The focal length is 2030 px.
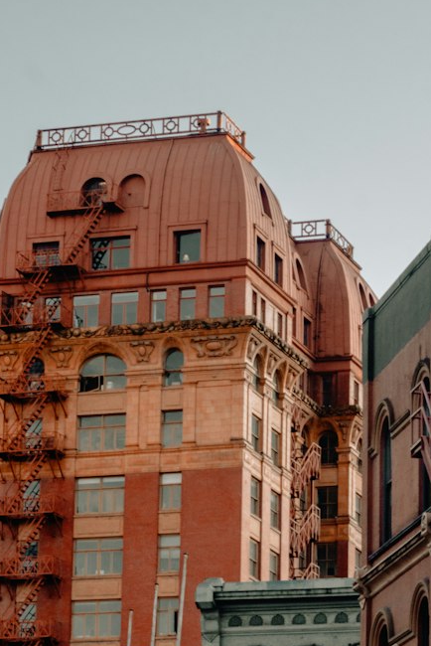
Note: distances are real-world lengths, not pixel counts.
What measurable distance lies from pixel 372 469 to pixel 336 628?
69.4ft

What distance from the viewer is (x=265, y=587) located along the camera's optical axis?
205ft

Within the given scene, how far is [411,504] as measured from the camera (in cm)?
3896

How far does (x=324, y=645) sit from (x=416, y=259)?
2496 cm

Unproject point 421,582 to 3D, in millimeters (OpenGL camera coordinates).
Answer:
(3790, -4782, -37894)

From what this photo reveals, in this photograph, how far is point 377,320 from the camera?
141ft

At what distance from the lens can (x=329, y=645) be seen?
204 ft

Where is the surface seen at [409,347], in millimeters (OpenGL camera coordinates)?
(3793, -470, -40001)

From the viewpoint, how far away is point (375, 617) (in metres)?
41.1

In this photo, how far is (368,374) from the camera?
43065 mm

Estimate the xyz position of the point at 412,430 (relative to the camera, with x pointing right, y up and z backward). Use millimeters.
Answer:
(3719, -2030, -38715)

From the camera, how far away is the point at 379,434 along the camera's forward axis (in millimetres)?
41806

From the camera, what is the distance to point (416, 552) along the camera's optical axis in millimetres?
38118

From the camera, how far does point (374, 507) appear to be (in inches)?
1643
